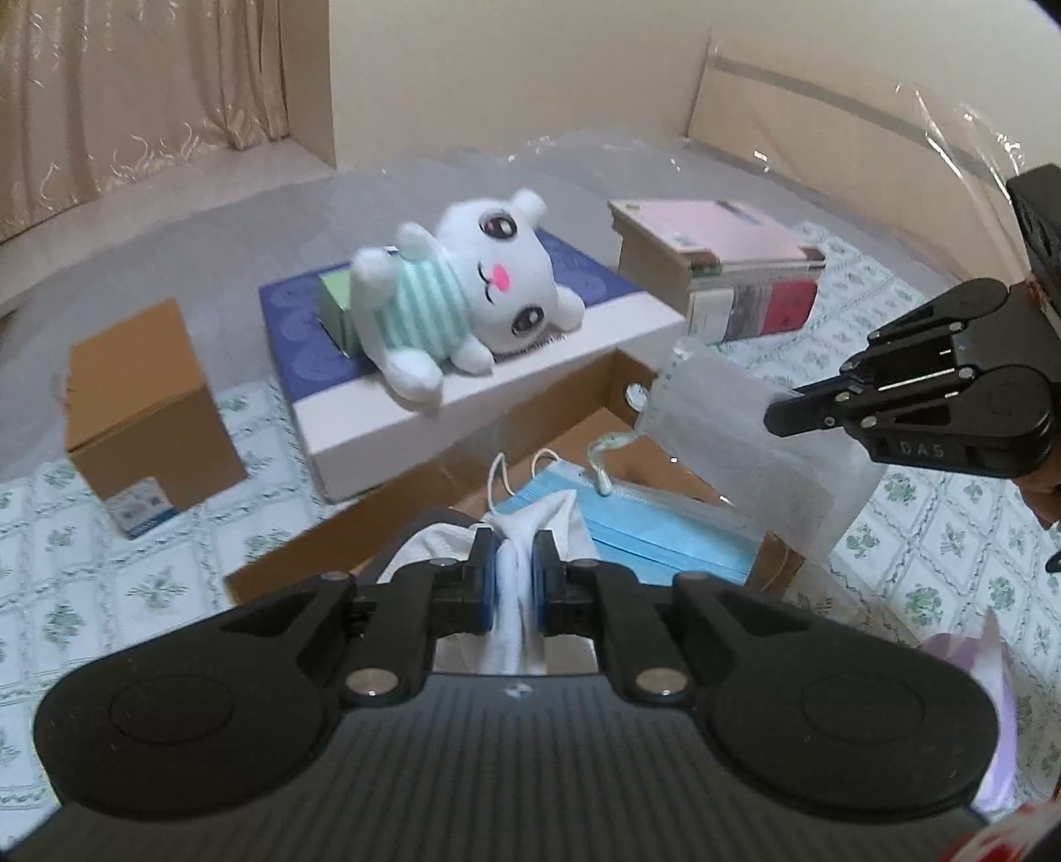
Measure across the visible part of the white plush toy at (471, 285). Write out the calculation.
Actual size: about 15.5 cm
Edges: (360, 344), (544, 248)
Size in pixels = sqrt((544 - 360)^2 + (344 - 248)^2) = 208 px
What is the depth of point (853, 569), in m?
0.318
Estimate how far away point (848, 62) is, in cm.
89.9
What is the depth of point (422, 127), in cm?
103.0
